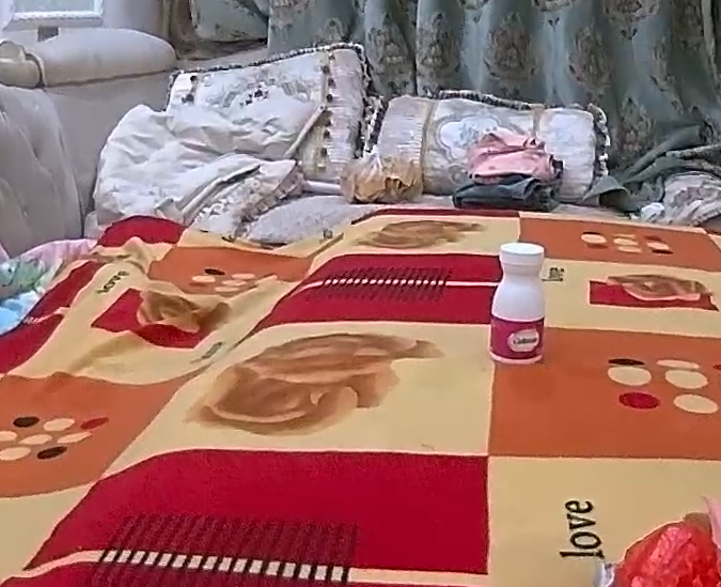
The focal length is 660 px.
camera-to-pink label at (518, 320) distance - 583 mm
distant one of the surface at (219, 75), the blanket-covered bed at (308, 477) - The surface at (219, 75)
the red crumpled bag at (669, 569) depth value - 257 mm
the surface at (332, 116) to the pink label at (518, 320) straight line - 1512 mm
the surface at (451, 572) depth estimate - 341 mm
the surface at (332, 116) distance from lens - 1965 mm
